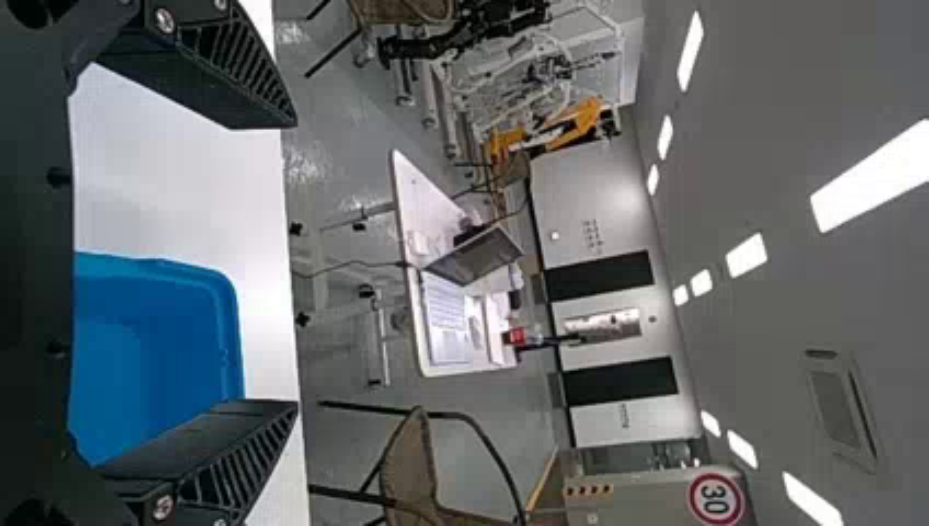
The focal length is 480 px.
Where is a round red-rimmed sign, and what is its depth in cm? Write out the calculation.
Position in the image: (715, 494)
Endpoints: (689, 499), (743, 499)
Size in the image = 743 - 689 = 54 px
Actual size ≈ 45.4 cm
Depth = focal length · actual size / size in the image = 480 · 45.4 / 54 = 403.6 cm
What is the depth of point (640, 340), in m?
9.19
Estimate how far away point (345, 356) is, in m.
2.14
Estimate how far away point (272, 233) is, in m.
0.59
